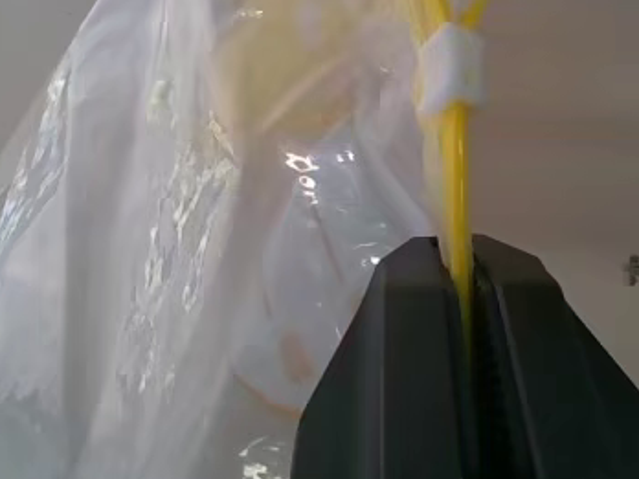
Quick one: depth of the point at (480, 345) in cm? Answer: roughly 7.6 centimeters
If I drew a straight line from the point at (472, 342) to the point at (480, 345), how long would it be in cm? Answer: roughly 0.2 centimeters
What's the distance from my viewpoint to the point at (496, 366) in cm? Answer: roughly 6.9 centimeters
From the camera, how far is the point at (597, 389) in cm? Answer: roughly 6.5 centimeters
